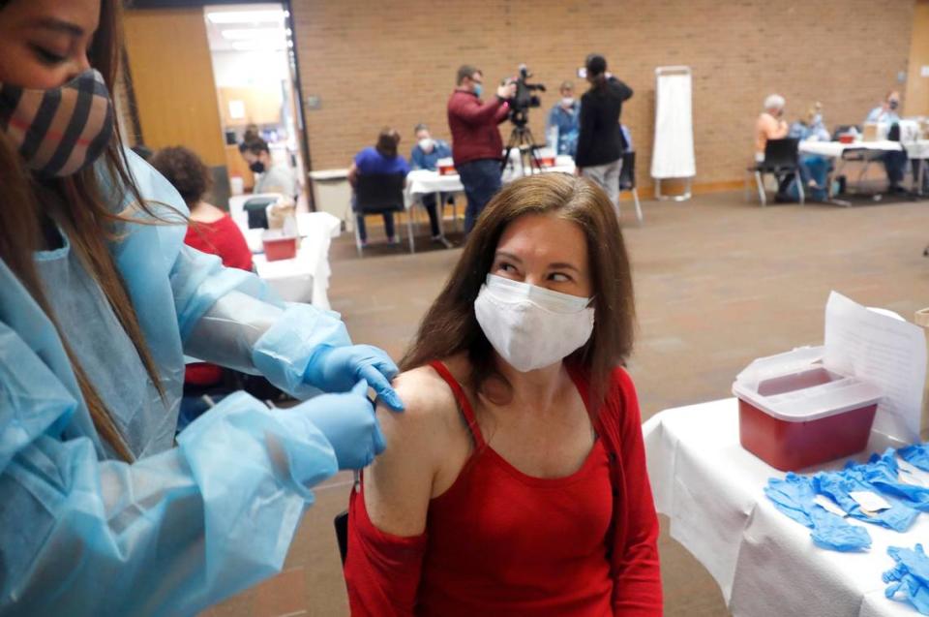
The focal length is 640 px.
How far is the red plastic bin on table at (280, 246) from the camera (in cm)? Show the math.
Edge pixels: (262, 246), (298, 246)
Actual span ≈ 17.5 cm
Apparent span = 298 - 262 = 36 px
Distance from the camera = focal length · actual span / apparent span = 640 · 17.5 / 36 = 311.1 cm
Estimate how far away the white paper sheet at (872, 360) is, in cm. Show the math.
Edge pixels: (832, 290), (918, 440)
Actual span ≈ 31.8 cm
Apparent span = √((918 - 832)² + (440 - 290)²) = 173 px
Distance from the camera = focal length · actual span / apparent span = 640 · 31.8 / 173 = 117.6 cm
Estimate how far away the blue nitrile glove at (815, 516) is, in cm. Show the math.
Edge pixels: (778, 478), (856, 552)
Actual span ≈ 17.2 cm
Apparent span = √((856 - 778)² + (552 - 478)²) = 108 px
Distance from the camera = focal length · actual span / apparent span = 640 · 17.2 / 108 = 101.9 cm
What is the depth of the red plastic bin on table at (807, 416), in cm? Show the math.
Edge pixels: (732, 391), (880, 392)
Actual span ≈ 27.2 cm
Apparent span = √((880 - 732)² + (392 - 391)²) = 148 px
Distance from the camera = focal length · actual span / apparent span = 640 · 27.2 / 148 = 117.6 cm
